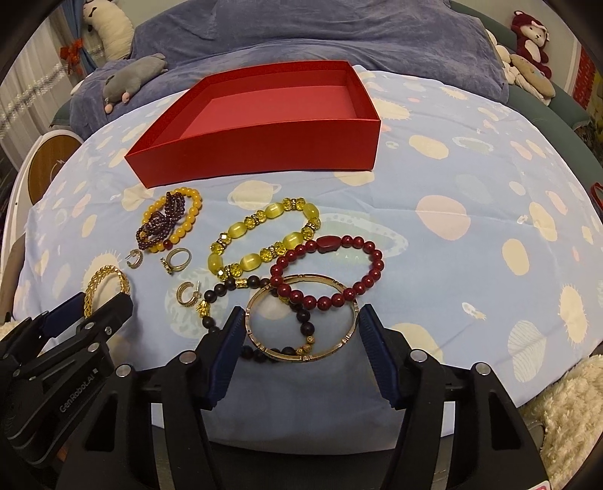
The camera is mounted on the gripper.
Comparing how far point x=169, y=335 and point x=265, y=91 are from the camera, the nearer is point x=169, y=335.
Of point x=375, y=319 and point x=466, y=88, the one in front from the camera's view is point x=375, y=319.
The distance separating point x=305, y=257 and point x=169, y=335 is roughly 106 millimeters.
